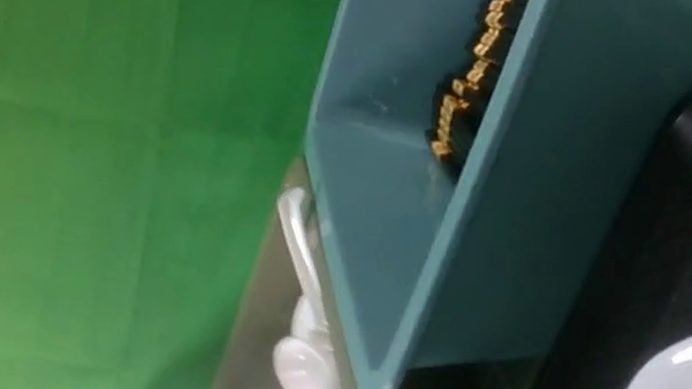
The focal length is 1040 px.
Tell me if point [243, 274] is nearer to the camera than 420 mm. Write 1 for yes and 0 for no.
0
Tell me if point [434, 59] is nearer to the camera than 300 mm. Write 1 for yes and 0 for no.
0
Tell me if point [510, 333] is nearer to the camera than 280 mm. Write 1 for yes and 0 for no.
0
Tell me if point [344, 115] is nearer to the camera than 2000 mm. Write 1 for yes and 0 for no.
1
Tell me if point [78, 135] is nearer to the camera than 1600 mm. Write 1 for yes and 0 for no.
1
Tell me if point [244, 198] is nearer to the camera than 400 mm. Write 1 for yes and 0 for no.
0
